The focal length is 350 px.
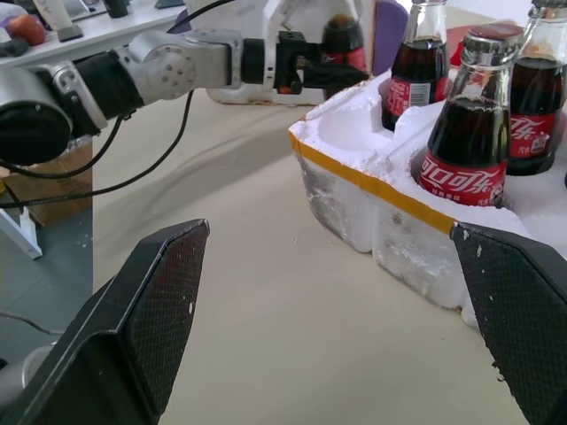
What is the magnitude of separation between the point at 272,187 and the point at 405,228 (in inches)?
7.98

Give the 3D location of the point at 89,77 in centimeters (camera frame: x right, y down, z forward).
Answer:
(-17.9, -12.6, 32.2)

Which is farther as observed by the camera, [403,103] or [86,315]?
[403,103]

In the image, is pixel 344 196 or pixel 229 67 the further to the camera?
pixel 229 67

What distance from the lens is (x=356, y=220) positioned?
282 millimetres

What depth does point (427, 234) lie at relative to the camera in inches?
8.79

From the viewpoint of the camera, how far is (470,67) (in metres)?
0.190

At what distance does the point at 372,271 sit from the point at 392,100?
6.11 inches

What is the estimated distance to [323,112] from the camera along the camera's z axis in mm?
312

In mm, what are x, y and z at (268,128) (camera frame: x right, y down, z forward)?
(-17, -120, 506)

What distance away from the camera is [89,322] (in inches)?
2.32

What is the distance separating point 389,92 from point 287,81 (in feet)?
0.400

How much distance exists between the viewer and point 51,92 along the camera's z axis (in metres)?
0.306

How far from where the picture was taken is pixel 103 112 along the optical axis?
13.29 inches

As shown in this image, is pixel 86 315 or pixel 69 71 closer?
pixel 86 315

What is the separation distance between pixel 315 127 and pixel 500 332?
0.788ft

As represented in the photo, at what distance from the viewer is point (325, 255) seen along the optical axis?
1.087ft

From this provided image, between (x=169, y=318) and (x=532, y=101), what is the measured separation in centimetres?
26.3

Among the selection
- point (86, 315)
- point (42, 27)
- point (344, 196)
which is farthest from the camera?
point (42, 27)

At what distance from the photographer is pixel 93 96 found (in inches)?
12.79

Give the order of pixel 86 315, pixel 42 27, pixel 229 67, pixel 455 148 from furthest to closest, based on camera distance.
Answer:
pixel 42 27 → pixel 229 67 → pixel 455 148 → pixel 86 315

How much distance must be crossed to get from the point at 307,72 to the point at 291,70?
18 mm

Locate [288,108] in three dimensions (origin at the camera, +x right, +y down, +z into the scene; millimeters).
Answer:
(12, -159, 535)
